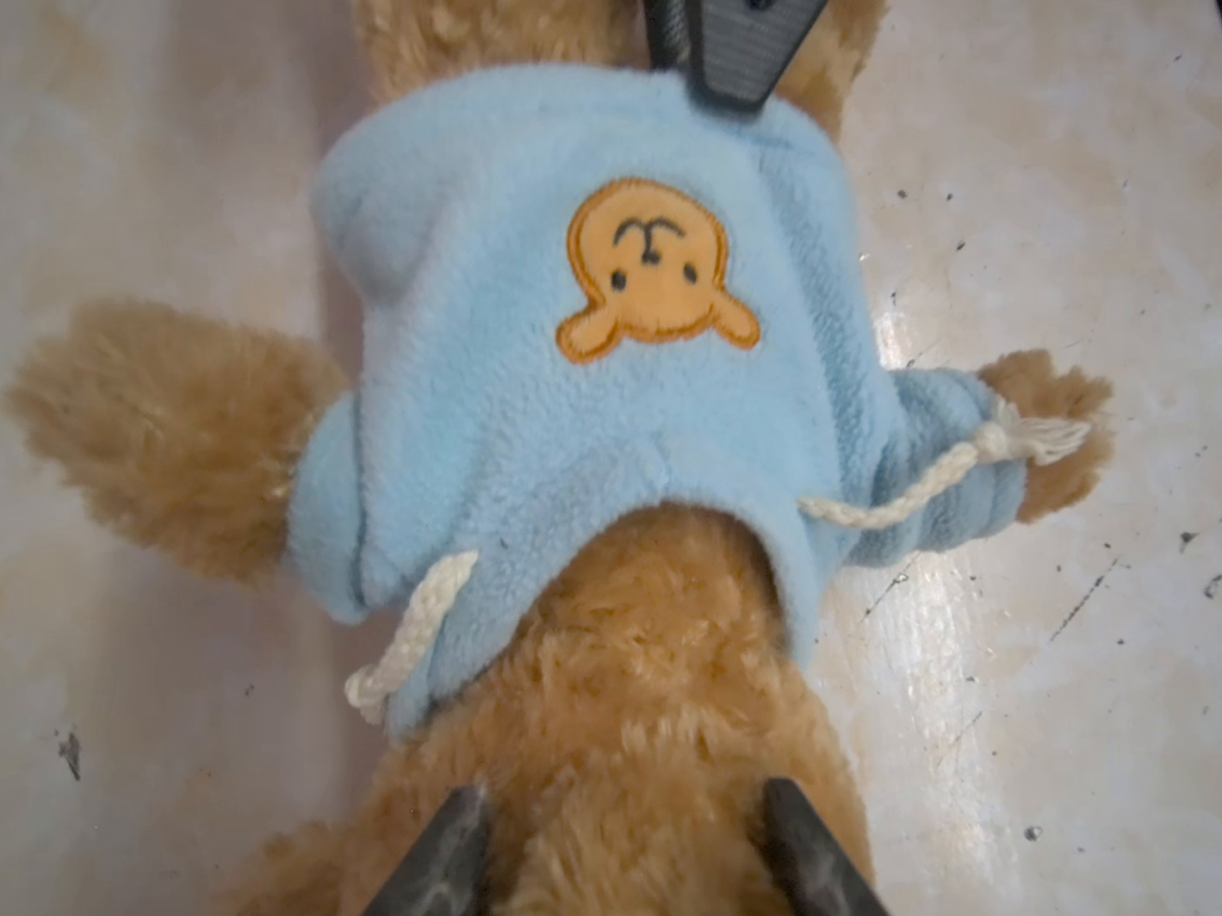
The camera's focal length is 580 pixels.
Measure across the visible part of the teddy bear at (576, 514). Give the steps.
True size ≈ 19.5 cm
Edges: (93, 517), (1048, 513)
Size in the image = √((1048 − 93)² + (517 − 513)²) = 955 px
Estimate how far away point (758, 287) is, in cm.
11.5
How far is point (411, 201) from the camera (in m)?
0.109
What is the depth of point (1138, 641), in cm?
17.5
